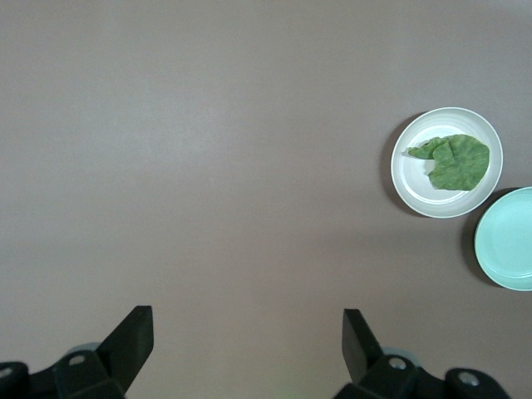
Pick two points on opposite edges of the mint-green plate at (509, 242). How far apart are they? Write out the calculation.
True span: about 17.2 cm
Edges: (502, 196), (502, 286)
Apparent span = 286 - 196 = 90 px
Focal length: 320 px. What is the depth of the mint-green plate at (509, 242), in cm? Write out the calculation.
Distance from the camera = focal length * true span / apparent span = 320 * 17.2 / 90 = 61.2 cm
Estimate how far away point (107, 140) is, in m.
0.61
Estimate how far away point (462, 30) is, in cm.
56.1
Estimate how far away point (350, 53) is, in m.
0.57
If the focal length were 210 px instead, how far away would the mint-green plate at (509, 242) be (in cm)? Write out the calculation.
Distance from the camera = focal length * true span / apparent span = 210 * 17.2 / 90 = 40.1 cm
